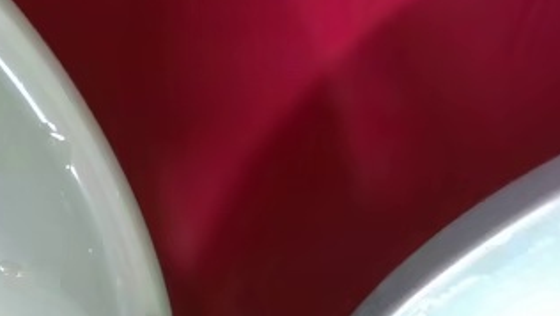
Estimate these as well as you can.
Input: From the camera, how far is pixel (309, 176), in mm? A rough figure will do.
Output: That's 97 millimeters.
Input: How far is pixel (231, 50) from where the picture was taken, in mm? A rough figure will do.
Output: The depth is 89 millimeters.
Input: How far is pixel (144, 228) to pixel (397, 15), in mm? A rough figure will do.
Output: Roughly 52 millimeters.
